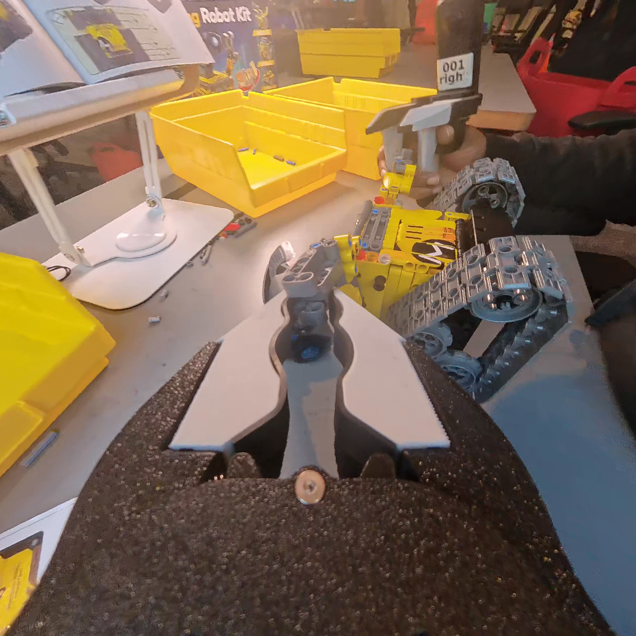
How far off is the spot at pixel <10, 52> from whoever took this picture (centimeters)? 17.9 centimetres
Give me the range from the camera to the spot at pixel <391, 315>. (in centimeters) 18.2 centimetres
which is nearer, the spot at pixel <338, 321> or the spot at pixel <171, 368> the spot at pixel <338, 321>
Determine whether the spot at pixel <583, 546> is positioned at a distance of less than 40 centimetres from the camera. Return a boolean. true
Can you tell how far the spot at pixel <428, 64> is from the camera (centimeters)? 101.9 centimetres
